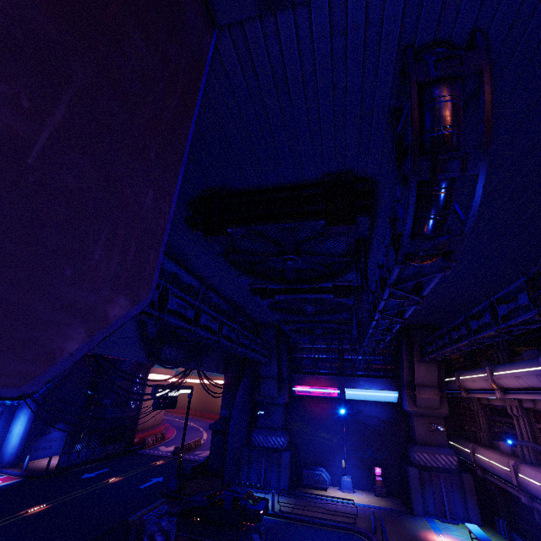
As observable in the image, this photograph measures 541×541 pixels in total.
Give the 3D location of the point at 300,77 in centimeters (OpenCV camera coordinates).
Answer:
(55, -351, 492)

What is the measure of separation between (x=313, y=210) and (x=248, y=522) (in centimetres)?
1782

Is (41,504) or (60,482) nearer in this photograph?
(41,504)

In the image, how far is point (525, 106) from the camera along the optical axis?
5.18m

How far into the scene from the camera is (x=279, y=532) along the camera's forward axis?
1566cm

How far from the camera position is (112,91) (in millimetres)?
2051

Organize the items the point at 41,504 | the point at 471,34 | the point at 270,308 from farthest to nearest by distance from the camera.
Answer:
the point at 41,504 → the point at 270,308 → the point at 471,34

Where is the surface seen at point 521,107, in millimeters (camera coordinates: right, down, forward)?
(4830, -3125, 5195)

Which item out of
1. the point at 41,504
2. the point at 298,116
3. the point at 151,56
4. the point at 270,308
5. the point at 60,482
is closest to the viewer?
the point at 151,56

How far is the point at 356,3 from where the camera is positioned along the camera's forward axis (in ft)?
13.0

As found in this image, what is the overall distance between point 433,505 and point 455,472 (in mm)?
2690

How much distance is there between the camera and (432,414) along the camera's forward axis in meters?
21.1

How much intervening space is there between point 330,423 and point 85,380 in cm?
2708

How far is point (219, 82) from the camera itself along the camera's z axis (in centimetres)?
509

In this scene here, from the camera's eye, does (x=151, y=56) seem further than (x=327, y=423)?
No

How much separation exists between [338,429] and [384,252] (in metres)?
23.2

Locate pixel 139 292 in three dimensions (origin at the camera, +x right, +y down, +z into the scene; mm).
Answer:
(-1079, 178, 2234)

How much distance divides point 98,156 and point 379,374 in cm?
2796

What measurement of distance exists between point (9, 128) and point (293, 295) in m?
11.8

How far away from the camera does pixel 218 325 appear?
13.8 m

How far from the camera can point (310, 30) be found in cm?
427

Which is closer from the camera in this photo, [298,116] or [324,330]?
[298,116]

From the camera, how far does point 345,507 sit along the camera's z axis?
62.9 feet
